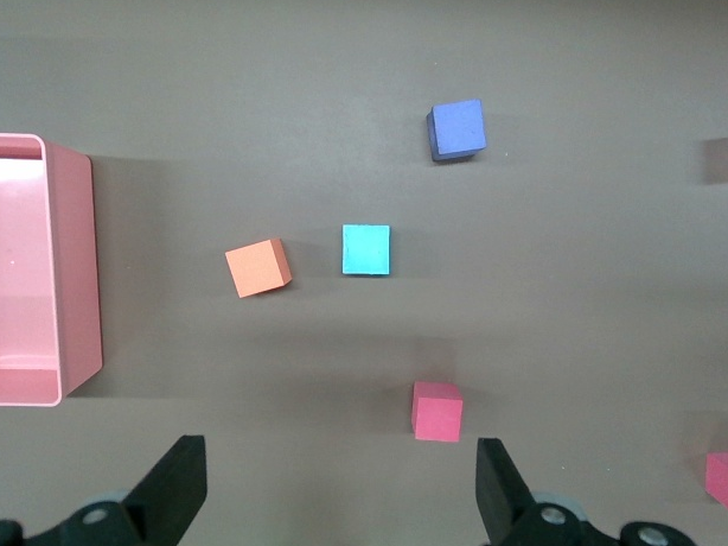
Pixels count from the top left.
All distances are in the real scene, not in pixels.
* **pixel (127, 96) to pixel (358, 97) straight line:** 12.1 inches.
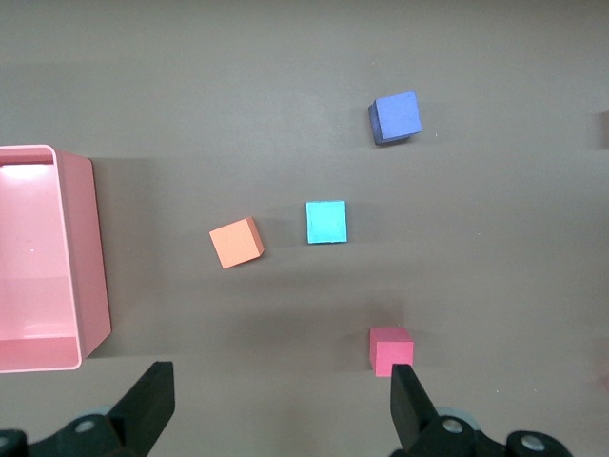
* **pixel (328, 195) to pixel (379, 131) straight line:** 5.0 inches.
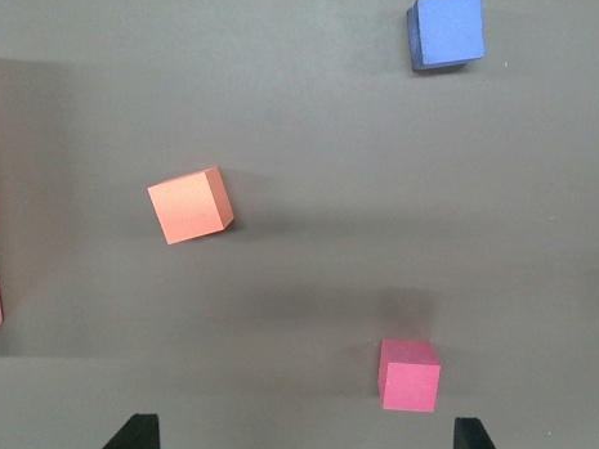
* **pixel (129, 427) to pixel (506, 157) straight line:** 19.6 inches.
